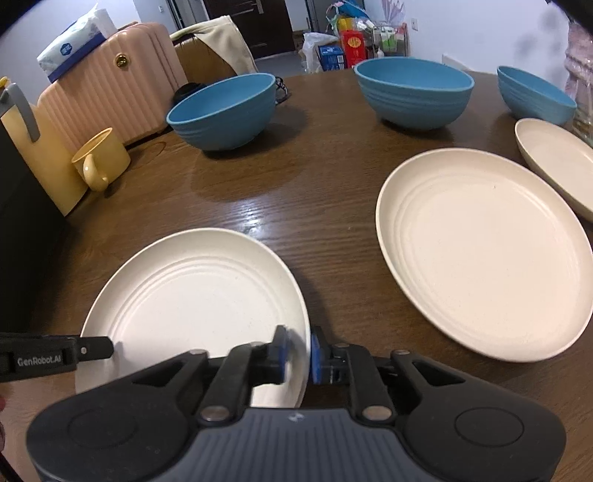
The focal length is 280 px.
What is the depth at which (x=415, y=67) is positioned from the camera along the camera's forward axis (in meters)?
0.287

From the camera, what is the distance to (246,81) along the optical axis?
0.331m

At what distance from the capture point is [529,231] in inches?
6.79

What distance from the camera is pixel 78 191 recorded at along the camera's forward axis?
1.229ft

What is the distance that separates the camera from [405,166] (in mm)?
210

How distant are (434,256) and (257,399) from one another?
0.154m

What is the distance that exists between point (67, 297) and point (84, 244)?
87 millimetres

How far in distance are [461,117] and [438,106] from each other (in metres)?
0.123

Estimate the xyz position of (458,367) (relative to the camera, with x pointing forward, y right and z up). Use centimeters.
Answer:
(14.3, 10.0, -6.3)

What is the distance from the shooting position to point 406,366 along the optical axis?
0.251ft

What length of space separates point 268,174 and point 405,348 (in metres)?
0.220

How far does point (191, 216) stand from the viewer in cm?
27.1

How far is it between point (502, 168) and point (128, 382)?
30.8 cm

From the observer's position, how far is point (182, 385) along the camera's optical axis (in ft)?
0.213

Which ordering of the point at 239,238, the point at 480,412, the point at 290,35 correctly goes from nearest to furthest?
the point at 480,412 → the point at 239,238 → the point at 290,35

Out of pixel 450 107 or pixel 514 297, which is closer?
pixel 514 297

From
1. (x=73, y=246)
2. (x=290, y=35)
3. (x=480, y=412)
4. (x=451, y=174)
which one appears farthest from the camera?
(x=290, y=35)

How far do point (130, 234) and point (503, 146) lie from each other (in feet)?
1.552

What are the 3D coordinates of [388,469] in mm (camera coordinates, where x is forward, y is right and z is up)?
(38, 16, -36)

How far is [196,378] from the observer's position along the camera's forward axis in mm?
73

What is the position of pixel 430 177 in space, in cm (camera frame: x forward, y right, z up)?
(21.7, 11.8, 8.0)

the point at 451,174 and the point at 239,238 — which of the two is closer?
the point at 239,238

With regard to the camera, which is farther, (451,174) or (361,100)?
(361,100)
